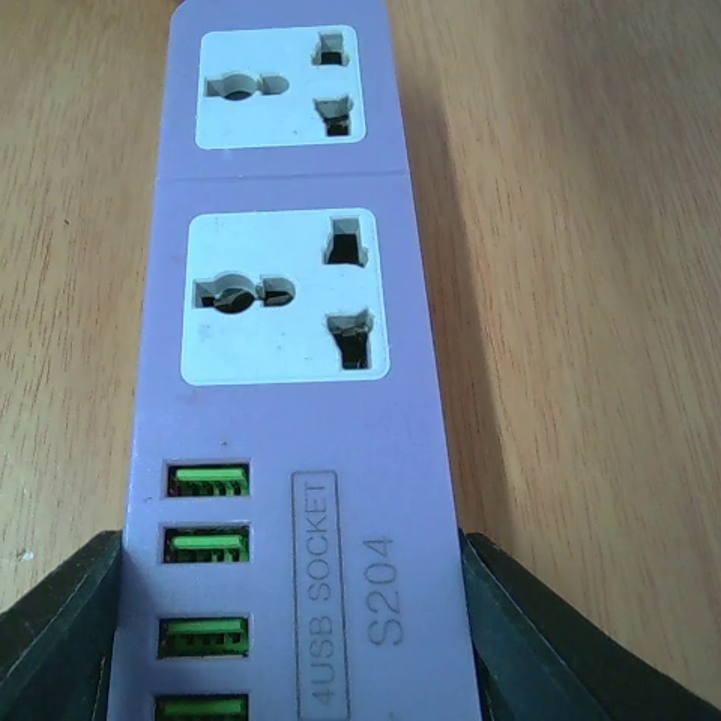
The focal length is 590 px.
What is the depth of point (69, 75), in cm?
16.7
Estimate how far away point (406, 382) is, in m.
0.091
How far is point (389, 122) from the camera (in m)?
0.113
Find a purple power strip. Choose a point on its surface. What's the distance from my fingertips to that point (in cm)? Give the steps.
Where the fingertips would meet: at (290, 565), depth ≈ 9.5 cm
Purple power strip: at (346, 589), depth ≈ 7.8 cm
Ahead = object depth − fingertip depth = 7.8 − 9.5 = -1.7 cm
Right of the fingertips ≈ 0.7 cm
Down from the fingertips ≈ -0.3 cm
Total distance = √(ahead² + right² + down²) = √((-1.7)² + 0.7² + (-0.3)²) = 1.9 cm
